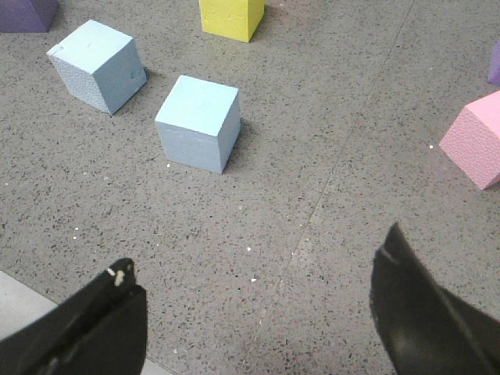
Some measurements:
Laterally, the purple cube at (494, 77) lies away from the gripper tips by 0.27 metres right.
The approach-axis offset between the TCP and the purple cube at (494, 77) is 0.35 metres.
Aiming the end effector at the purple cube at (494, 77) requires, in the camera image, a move up.
